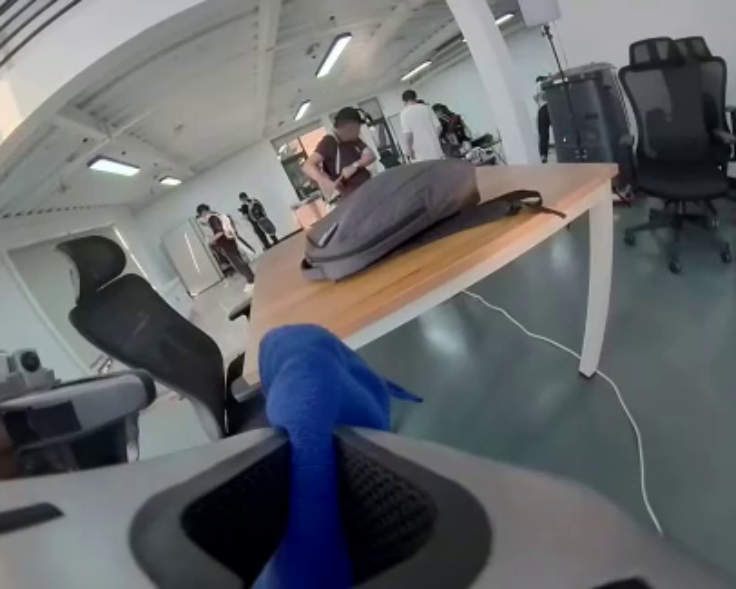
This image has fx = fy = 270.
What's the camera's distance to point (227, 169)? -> Approximately 182 inches.
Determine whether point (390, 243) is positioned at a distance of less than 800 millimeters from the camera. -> Yes.
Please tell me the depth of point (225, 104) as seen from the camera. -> Approximately 123 inches.
